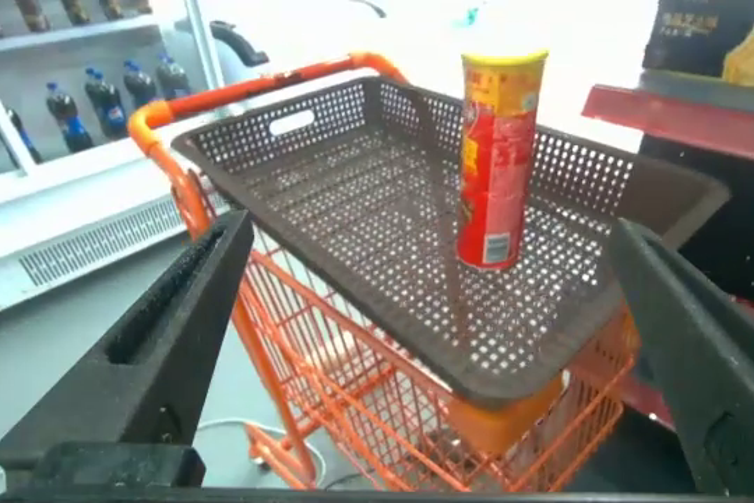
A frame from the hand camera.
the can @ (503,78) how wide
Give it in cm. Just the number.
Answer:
6.1
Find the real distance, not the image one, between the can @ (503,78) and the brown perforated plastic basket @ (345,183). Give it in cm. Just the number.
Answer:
29.3
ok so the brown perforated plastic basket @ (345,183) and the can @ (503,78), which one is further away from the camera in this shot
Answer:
brown perforated plastic basket
